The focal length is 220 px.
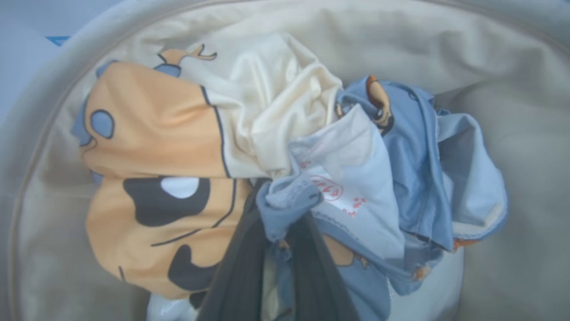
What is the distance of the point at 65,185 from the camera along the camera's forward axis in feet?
0.484

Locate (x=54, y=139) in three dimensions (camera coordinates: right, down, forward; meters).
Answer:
(-0.150, -0.011, 0.139)

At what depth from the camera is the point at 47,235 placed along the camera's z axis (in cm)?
13.6

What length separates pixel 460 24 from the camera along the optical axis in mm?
115

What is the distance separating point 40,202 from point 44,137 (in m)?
0.042

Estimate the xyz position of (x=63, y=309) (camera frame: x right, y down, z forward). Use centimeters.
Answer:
(-14.1, 9.9, 13.2)

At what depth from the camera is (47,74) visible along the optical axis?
127 mm

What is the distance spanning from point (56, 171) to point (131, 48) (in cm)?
9.7

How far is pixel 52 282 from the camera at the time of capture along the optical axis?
0.133 meters

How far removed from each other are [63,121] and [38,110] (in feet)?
0.047

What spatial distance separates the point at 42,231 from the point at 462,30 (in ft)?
0.930

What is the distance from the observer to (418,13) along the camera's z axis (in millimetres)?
115

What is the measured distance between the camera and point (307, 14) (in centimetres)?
12.5

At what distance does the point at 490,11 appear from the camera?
0.341ft

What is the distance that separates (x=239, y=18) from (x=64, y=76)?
116 millimetres

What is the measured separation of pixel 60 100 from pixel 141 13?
7.8 cm

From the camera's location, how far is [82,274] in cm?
14.9

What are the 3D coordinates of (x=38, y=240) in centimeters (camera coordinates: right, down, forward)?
(-15.5, 5.4, 13.2)
